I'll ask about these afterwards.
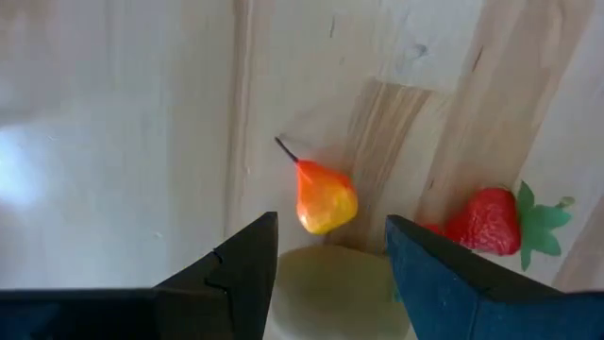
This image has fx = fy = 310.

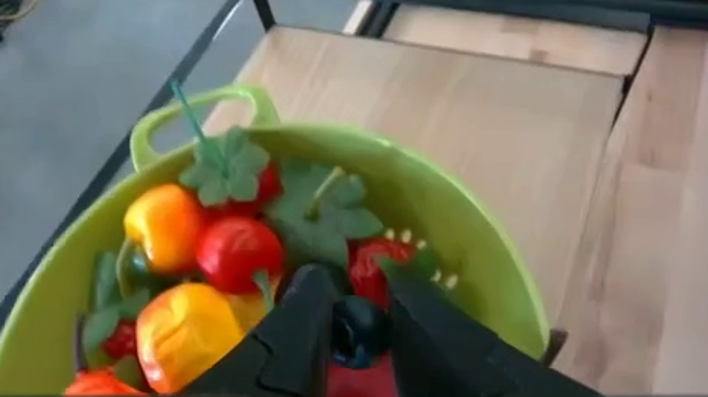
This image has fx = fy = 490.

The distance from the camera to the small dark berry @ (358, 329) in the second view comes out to 9 centimeters.
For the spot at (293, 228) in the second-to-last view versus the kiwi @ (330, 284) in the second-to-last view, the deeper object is the spot at (293, 228) in the second-to-last view.
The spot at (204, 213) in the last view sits 15 centimeters from the camera.
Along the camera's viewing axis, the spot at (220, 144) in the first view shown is 14 centimeters out.
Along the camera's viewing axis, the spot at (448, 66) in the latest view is 26 centimeters out.
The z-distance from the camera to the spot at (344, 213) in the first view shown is 13 centimeters.
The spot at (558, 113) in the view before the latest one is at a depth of 13 centimeters.
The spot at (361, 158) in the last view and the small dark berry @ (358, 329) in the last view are 7 centimeters apart.
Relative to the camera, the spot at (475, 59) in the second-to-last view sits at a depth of 13 centimeters.
